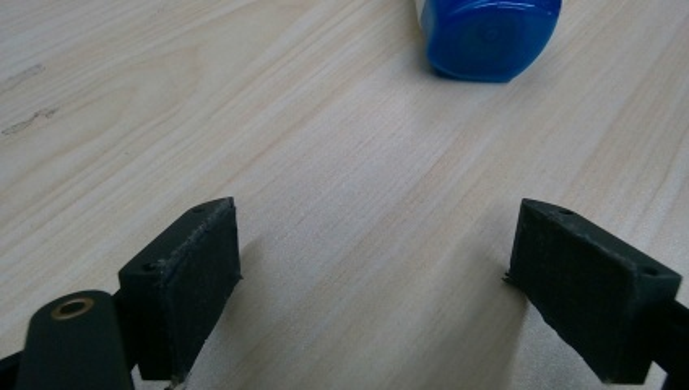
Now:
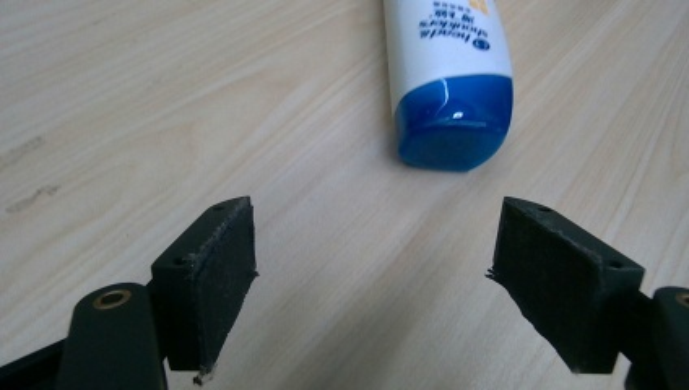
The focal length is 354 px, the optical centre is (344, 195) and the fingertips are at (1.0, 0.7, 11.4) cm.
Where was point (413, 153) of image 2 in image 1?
[444, 55]
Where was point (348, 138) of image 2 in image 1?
[369, 53]
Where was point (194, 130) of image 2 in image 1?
[200, 52]
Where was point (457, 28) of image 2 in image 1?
out of view
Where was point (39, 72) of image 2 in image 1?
[41, 6]
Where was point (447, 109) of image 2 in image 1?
out of view
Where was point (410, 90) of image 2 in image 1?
out of view
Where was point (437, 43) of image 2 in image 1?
out of view
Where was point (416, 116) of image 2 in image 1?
[448, 2]
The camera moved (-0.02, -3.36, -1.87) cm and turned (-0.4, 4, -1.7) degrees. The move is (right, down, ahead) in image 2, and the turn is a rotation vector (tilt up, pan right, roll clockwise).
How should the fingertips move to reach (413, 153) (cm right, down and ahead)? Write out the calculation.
Same point in image 1: (444, 55)
Lens distortion: small
Corrected for the turn = (444, 55) rotated by (0.4, -4, 1.7) degrees = (422, 57)
Parallax in y = 57 - 153 = -96 px
Pixels from centre = 57 - 195 = -138 px
Depth = (focal length * move down - pixels from centre * move ahead) / parallax = (354 * (-3.36) - (-138) * (-1.87)) / (-96) = (-1189.44 - 258.06) / (-96) = -1447.5 / (-96) = 15.1 cm
Right of the camera = (x - centre x) * depth / focal length = (413 - 344) * 15.1 / 354 = 2.9 cm
Down from the camera = (y - centre y) * depth / focal length = (153 - 195) * 15.1 / 354 = -1.8 cm
Offset = (right, down, depth) - fingertips = (2.9, -1.8, 15.1) - (1.0, 0.7, 11.4) = (1.9, -2.5, 3.7) cm
Between the fingers? no
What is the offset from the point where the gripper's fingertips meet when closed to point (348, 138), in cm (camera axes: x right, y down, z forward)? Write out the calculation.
Same point in image 1: (369, 53)
Lens distortion: small
Corrected for the turn = (369, 53) rotated by (0.4, -4, 1.7) degrees = (349, 51)
Parallax in y = 51 - 138 = -87 px
Pixels from centre = 51 - 195 = -144 px
Depth = (focal length * move down - pixels from centre * move ahead) / parallax = (354 * (-3.36) - (-144) * (-1.87)) / (-87) = (-1189.44 - 269.28) / (-87) = -1458.72 / (-87) = 16.8 cm
Right of the camera = (x - centre x) * depth / focal length = (348 - 344) * 16.8 / 354 = 0.2 cm
Down from the camera = (y - centre y) * depth / focal length = (138 - 195) * 16.8 / 354 = -2.7 cm
Offset = (right, down, depth) - fingertips = (0.2, -2.7, 16.8) - (1.0, 0.7, 11.4) = (-0.8, -3.4, 5.4) cm
Between the fingers? no
